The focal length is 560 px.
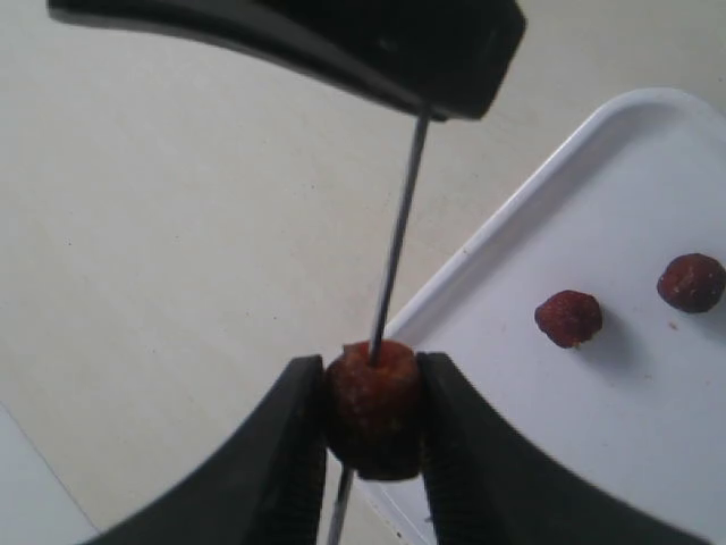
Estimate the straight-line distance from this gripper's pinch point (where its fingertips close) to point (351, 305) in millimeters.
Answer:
205

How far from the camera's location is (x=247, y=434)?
86 mm

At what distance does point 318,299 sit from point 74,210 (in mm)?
211

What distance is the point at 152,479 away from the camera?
412 millimetres

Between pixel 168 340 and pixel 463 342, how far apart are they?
21.1 centimetres

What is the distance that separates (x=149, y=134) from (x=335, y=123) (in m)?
0.14

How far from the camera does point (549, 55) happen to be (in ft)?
0.86

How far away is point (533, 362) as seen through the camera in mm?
280

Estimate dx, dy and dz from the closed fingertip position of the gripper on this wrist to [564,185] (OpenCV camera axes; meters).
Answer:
(0.094, -0.061, 0.145)

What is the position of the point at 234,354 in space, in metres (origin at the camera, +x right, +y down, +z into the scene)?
(-0.083, 0.071, 0.366)

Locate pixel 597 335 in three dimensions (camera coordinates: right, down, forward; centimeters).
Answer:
(11.2, 4.2, 26.6)

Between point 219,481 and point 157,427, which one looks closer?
point 219,481

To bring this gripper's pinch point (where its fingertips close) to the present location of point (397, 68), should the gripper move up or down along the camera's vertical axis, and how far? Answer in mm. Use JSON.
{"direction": "up", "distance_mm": 56}

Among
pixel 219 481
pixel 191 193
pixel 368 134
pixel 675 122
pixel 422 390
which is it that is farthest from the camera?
pixel 191 193

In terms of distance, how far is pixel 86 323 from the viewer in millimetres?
424

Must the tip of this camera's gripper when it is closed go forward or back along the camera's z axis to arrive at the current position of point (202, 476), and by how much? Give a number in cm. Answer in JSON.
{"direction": "back", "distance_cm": 4.5}

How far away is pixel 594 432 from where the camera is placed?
271mm

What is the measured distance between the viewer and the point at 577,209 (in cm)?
26.4

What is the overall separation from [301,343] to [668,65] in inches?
9.43

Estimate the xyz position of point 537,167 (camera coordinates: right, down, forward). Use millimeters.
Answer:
(85, -38, 271)

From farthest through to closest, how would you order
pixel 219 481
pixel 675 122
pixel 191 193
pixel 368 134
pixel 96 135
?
1. pixel 96 135
2. pixel 191 193
3. pixel 368 134
4. pixel 675 122
5. pixel 219 481

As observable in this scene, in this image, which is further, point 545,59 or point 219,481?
point 545,59

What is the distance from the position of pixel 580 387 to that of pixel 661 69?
0.15m

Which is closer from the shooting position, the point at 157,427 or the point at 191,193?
the point at 191,193

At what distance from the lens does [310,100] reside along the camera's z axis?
0.32m

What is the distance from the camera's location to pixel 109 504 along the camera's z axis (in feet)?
1.43

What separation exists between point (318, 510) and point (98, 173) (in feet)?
1.18
